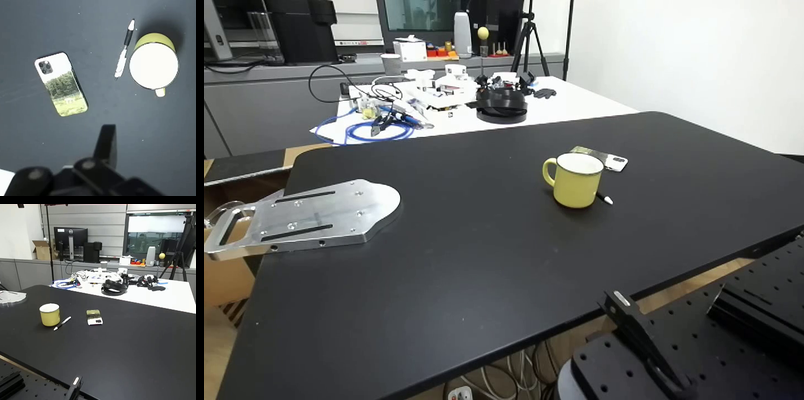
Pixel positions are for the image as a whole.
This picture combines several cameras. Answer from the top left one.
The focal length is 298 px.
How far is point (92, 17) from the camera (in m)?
0.610
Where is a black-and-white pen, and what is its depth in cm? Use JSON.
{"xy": [121, 60], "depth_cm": 65.0}
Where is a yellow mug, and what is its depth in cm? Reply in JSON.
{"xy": [154, 66], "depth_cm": 55.7}
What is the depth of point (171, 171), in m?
0.800
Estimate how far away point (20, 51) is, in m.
0.652
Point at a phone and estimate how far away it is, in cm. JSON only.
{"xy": [61, 84], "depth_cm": 68.3}
